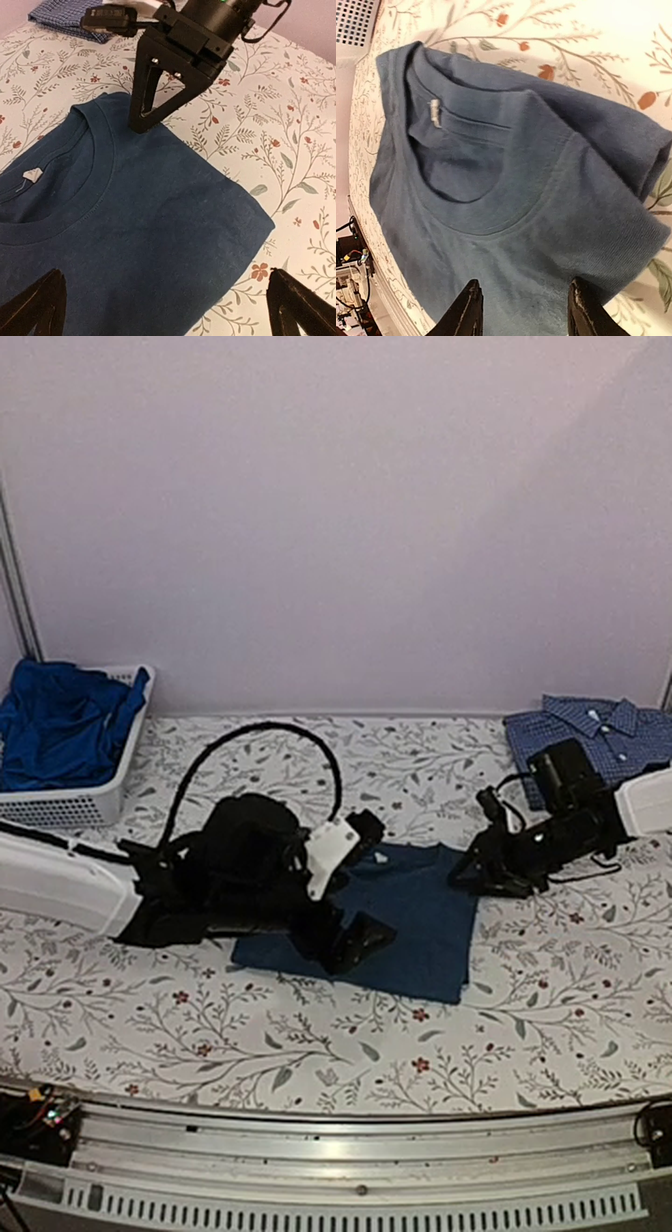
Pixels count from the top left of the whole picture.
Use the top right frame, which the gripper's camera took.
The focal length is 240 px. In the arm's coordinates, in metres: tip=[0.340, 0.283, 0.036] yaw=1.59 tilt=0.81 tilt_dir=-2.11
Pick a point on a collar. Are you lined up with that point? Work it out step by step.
Collar: at (506, 210)
Going straight down, the gripper lands at: (549, 273)
Gap right in the picture ~ -0.024 m
Gap up in the picture ~ 0.029 m
Picture right, in the arm's axes = (cos(yaw), sin(yaw)) = (cos(1.59), sin(1.59)) = (-0.019, 1.000)
Picture up, in the arm's axes = (-sin(yaw), cos(yaw)) = (-1.000, -0.019)
Move = gap right * picture right + gap up * picture up = -0.024 * (-0.019, 1.000) + 0.029 * (-1.000, -0.019) = (-0.029, -0.025) m
New position = tip + move = (0.340, 0.283) + (-0.029, -0.025) = (0.311, 0.258) m
Distance to move = sqrt((-0.029)**2 + (-0.025)**2) = 0.038 m
Lined up (within 0.02 m)? 0.038 >= 0.02, so no
